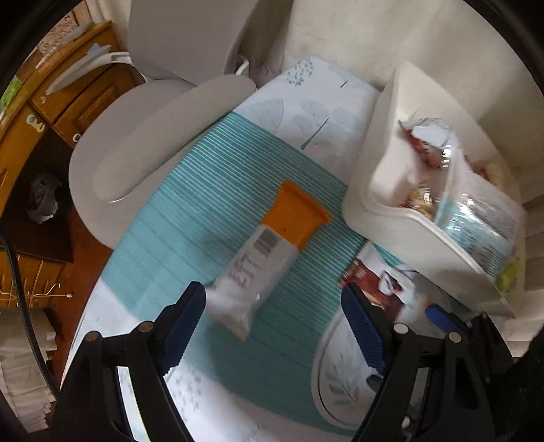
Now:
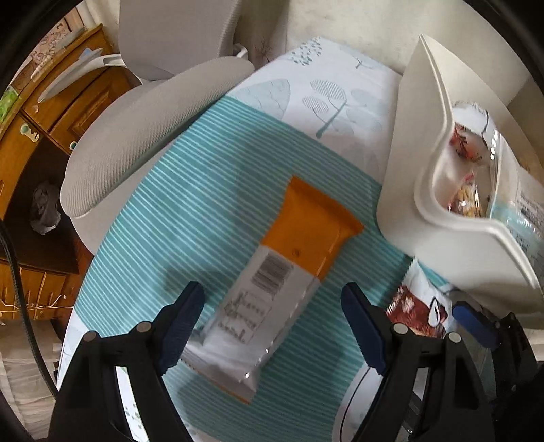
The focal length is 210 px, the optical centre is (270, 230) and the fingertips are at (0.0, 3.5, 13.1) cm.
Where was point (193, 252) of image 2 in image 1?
[208, 228]
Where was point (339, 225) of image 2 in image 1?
[314, 215]
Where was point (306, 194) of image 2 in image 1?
[292, 193]
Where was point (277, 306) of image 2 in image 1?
[269, 263]
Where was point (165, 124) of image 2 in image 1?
[184, 131]
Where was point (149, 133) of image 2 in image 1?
[171, 137]
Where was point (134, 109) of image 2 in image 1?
[158, 117]
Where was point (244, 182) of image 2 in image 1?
[246, 181]
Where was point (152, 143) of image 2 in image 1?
[175, 147]
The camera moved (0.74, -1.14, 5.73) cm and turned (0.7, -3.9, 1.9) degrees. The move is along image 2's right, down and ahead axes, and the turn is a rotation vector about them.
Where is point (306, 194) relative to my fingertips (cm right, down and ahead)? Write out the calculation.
In image 1: (292, 193)
Lens distortion: small
With the camera's turn undone = (292, 193) rotated by (-0.7, 3.9, -1.9) degrees = (305, 194)
Disparity in x = 305 - 306 = -1 px, too small to triangulate
Depth by eye: about 12.5 cm
Right of the camera = (x - centre x) * depth / focal length = (306 - 270) * 12.5 / 210 = 2.1 cm
Down from the camera = (y - centre y) * depth / focal length = (194 - 230) * 12.5 / 210 = -2.1 cm
Offset = (right, down, depth) - fingertips = (2.1, -2.1, 12.5) - (0.0, 3.5, 13.1) = (2.1, -5.6, -0.6) cm
Would closing now pinch that exact spot? no
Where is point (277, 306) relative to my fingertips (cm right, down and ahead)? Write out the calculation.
In image 1: (269, 263)
Lens distortion: small
With the camera's turn undone = (269, 263) rotated by (-0.7, 3.9, -1.9) degrees = (284, 265)
Disparity in y = 265 - 306 = -41 px
Pixels from centre = 265 - 230 = 35 px
Depth = (focal length * move down - pixels from centre * move ahead) / disparity = (210 * (-1.14) - 35 * 5.73) / (-41) = (-239.4 - 200.55) / (-41) = -439.95 / (-41) = 10.7 cm
Right of the camera = (x - centre x) * depth / focal length = (277 - 270) * 10.7 / 210 = 0.4 cm
Down from the camera = (y - centre y) * depth / focal length = (306 - 230) * 10.7 / 210 = 3.9 cm
Offset = (right, down, depth) - fingertips = (0.4, 3.9, 10.7) - (0.0, 3.5, 13.1) = (0.4, 0.4, -2.4) cm
Would closing now pinch that exact spot? yes
